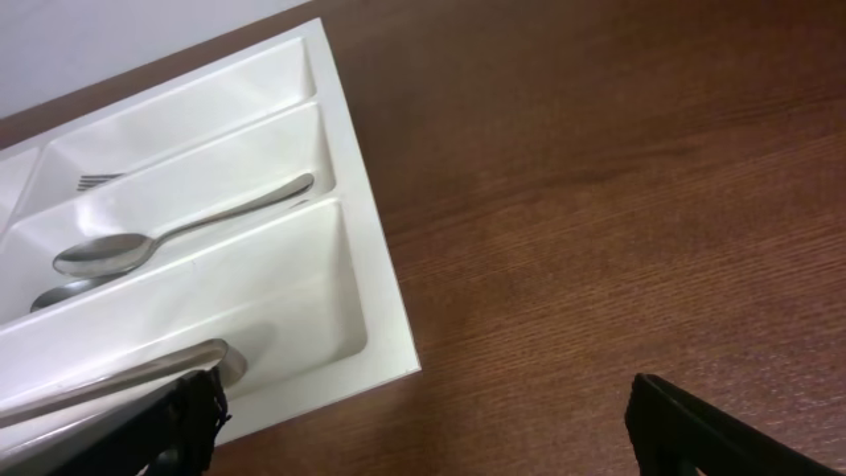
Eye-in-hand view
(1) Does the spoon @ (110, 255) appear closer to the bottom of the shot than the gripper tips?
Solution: No.
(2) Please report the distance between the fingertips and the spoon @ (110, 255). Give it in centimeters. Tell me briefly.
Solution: I estimate 30.8 centimeters.
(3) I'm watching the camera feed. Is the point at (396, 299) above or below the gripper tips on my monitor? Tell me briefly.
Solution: The point at (396, 299) appears above the gripper tips in the 2D image.
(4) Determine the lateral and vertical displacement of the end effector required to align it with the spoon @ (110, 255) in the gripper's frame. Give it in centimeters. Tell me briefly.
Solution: Move the gripper 22.4 centimeters left and 6.9 centimeters down.
